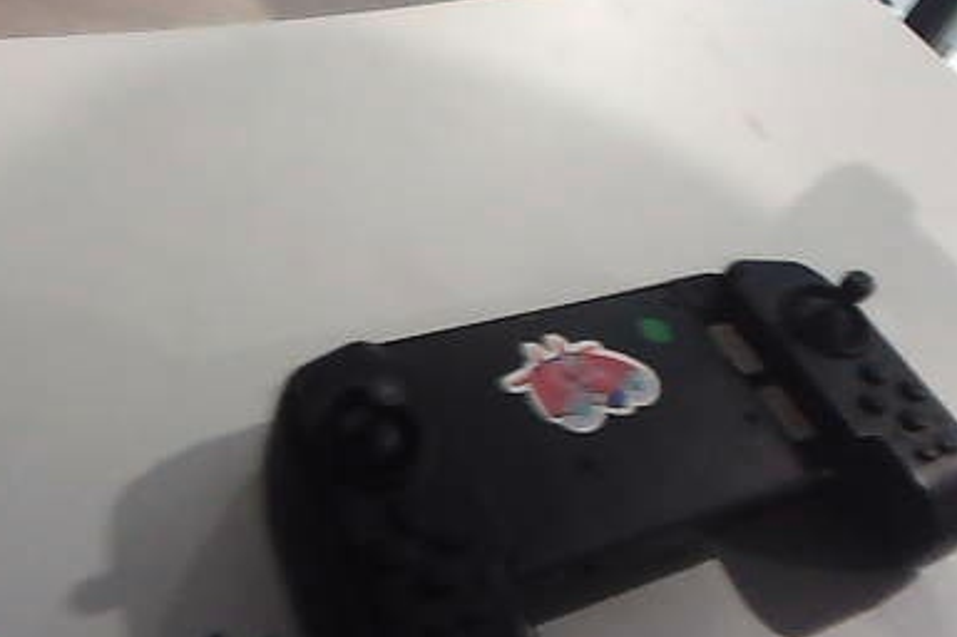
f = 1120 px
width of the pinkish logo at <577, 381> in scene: 3.7 centimetres
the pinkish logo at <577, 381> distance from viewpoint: 34.1 centimetres
